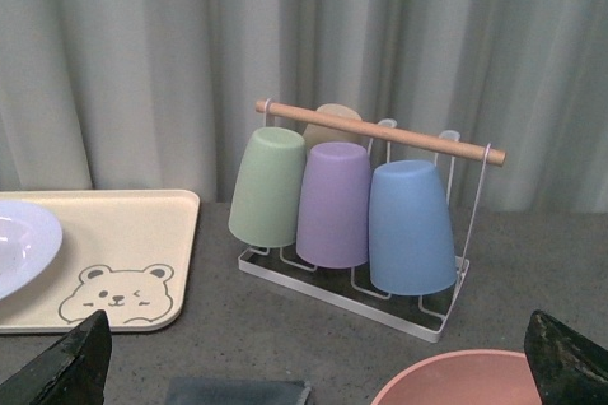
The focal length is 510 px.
**Question:** To push the plate @ (15, 236) off the nearer of the photo's left and right edges, which side of it do I poke, left or right?
**Answer:** right

**Question:** If the robot was trying to centre the plate @ (15, 236), did its aim overshoot to the left?
**Answer:** no

